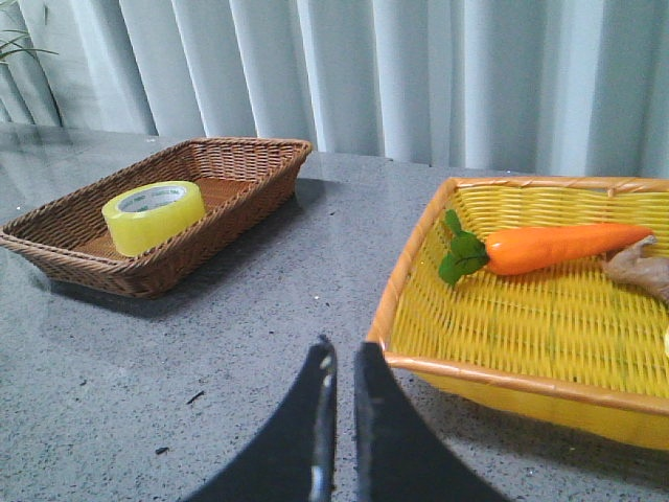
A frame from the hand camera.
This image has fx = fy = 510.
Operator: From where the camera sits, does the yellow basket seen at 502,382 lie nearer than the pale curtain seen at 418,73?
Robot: yes
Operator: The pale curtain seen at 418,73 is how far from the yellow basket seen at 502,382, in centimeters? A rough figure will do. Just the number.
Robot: 57
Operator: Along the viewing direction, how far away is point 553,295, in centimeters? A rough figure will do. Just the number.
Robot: 44
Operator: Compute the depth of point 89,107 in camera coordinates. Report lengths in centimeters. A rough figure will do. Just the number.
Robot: 117
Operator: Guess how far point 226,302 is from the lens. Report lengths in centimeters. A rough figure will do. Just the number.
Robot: 50
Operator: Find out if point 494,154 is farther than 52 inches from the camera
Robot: no
